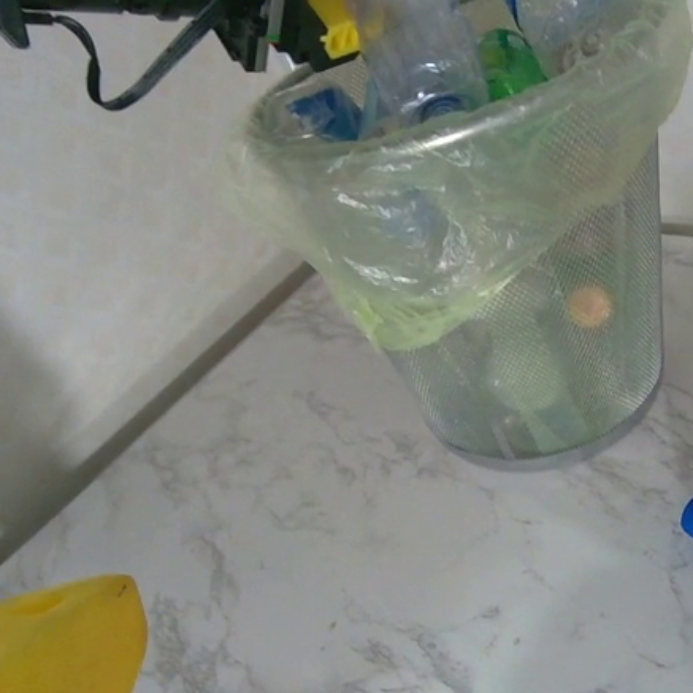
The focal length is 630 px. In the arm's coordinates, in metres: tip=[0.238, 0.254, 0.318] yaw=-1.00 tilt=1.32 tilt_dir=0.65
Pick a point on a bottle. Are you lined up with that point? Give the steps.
Bottle: pixel (419, 48)
Spot straight below the gripper: below the picture
Error right in the picture ≈ -0.012 m
Error up in the picture ≈ 0.322 m
Picture right, in the arm's axes = (cos(yaw), sin(yaw)) = (cos(-1.00), sin(-1.00)) = (0.540, -0.841)
Picture up, in the arm's axes = (-sin(yaw), cos(yaw)) = (0.841, 0.540)
Move = error right × picture right + error up × picture up = -0.012 × (0.540, -0.841) + 0.322 × (0.841, 0.540) = (0.264, 0.184) m
Target = tip + move = (0.238, 0.254) + (0.264, 0.184) = (0.502, 0.438) m
Distance to move = √(0.264² + 0.184²) = 0.322 m
Lined up (within 0.02 m)? 0.322 ≥ 0.02, so no
